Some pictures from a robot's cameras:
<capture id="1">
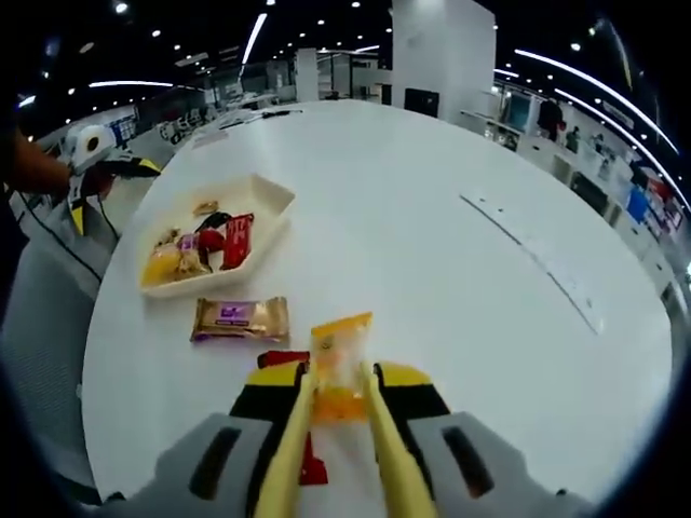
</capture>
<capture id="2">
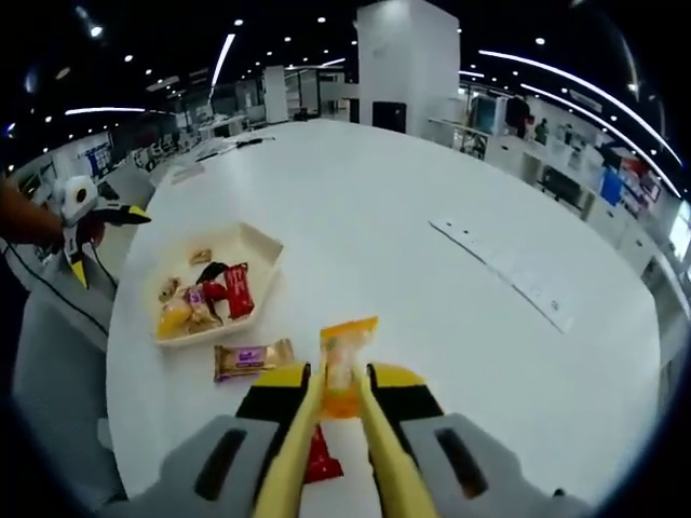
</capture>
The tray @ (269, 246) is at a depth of 30.2 centimeters.
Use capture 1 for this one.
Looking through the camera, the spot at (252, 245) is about 23.0 centimeters away.
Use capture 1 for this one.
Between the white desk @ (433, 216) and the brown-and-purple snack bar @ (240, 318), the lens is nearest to the brown-and-purple snack bar.
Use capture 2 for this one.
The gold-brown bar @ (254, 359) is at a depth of 18.7 centimeters.
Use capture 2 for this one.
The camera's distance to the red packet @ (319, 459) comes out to 12.8 centimeters.
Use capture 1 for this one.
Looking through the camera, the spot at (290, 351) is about 15.1 centimeters away.
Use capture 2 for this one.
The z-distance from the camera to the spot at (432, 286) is 27.1 centimeters.
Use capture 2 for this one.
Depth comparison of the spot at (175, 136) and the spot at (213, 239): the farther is the spot at (175, 136).
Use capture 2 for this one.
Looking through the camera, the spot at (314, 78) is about 452.6 centimeters away.
